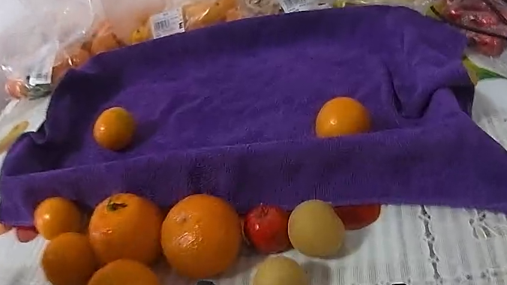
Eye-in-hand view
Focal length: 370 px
Q1. Is the x-value of the orange at 201,237 larger than that of the tan speckled round fruit at 315,228 in the image?
A1. no

Q2. Imagine a barrier running down the right edge of the frame. Which would be nearer to it sideways, the tan speckled round fruit at 315,228 or the orange at 201,237?
A2. the tan speckled round fruit

